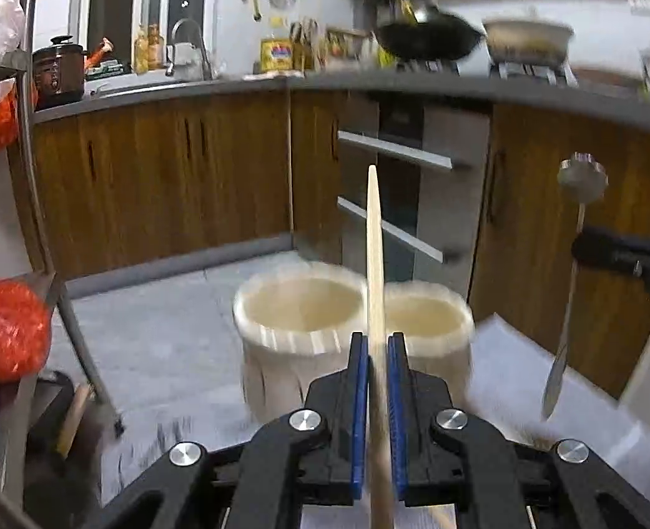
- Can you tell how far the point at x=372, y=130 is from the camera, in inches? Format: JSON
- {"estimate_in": 40.1}
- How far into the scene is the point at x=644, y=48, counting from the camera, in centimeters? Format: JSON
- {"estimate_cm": 65.4}
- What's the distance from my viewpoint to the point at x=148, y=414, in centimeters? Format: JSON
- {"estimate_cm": 91.6}
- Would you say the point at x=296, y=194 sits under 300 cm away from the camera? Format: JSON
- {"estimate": true}
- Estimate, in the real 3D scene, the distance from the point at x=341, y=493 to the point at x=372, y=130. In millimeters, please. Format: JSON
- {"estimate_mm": 1045}
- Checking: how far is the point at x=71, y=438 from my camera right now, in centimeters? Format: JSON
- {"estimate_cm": 58.0}
